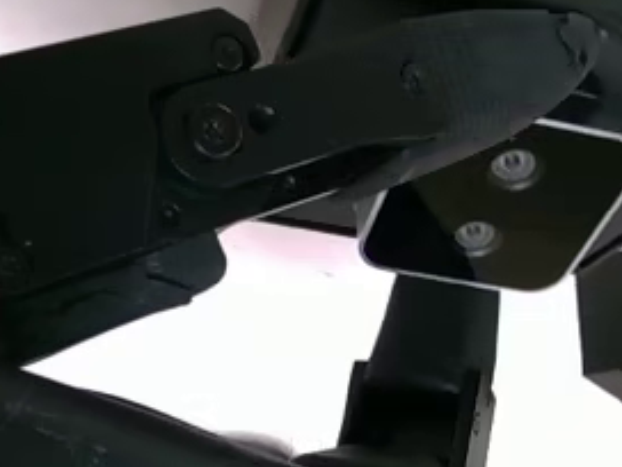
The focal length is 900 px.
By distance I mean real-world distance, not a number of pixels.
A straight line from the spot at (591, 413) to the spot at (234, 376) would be 0.180 m long.
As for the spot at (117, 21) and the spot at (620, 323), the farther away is the spot at (620, 323).
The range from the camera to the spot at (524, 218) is 0.159 m.
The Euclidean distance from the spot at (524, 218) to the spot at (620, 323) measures 0.134 m.
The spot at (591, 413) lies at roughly 0.454 m from the camera.
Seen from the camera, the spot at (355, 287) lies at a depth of 0.317 m.
